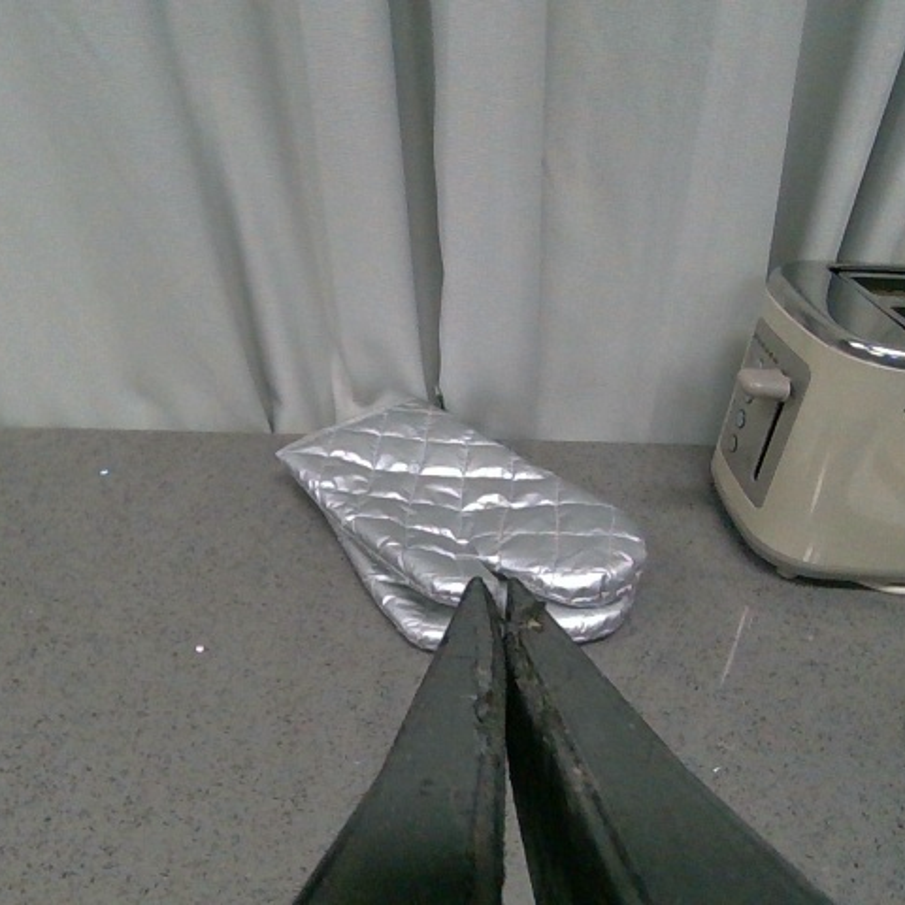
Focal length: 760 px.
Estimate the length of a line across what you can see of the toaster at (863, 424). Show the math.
Actual size ≈ 22.3 cm
Opposite edges: (863, 266), (863, 583)
Size in pixels = 583 - 266 = 317 px
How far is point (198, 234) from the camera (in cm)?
58.9
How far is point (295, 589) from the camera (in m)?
0.519
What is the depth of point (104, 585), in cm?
51.5
